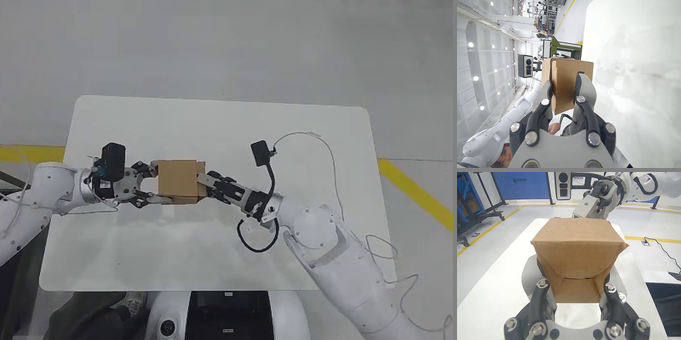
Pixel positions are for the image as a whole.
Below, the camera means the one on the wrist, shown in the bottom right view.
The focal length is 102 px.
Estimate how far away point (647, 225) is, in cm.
200.3
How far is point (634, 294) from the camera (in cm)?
32.8
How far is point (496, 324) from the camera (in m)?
0.249
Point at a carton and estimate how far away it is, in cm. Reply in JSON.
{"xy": [578, 248], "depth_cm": 8.2}
